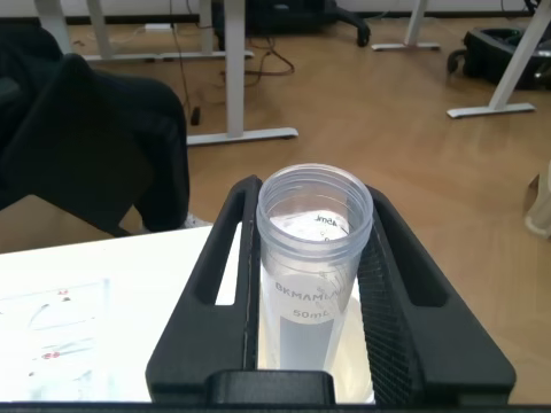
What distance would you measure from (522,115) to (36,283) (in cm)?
246.3

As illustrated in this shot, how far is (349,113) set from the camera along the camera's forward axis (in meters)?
1.963

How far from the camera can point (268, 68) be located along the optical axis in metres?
2.279

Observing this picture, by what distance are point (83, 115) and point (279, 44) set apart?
2140 millimetres

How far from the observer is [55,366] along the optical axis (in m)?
0.237

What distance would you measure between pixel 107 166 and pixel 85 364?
63.0 centimetres

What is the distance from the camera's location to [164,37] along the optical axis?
2.576m

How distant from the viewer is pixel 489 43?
2154 millimetres

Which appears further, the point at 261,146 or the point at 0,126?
the point at 261,146

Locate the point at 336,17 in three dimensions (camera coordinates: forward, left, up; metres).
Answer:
(2.654, -0.438, 1.344)

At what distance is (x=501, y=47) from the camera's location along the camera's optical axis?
2.127 meters

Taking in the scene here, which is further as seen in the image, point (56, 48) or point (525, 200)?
point (525, 200)

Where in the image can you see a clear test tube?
(312,248)

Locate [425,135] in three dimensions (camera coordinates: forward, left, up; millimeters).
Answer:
(1853, -747, 352)

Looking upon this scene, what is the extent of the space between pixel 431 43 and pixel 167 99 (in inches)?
101.54

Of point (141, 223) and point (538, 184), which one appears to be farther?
point (538, 184)

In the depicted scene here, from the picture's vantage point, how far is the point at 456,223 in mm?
1415

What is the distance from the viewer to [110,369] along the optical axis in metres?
0.240
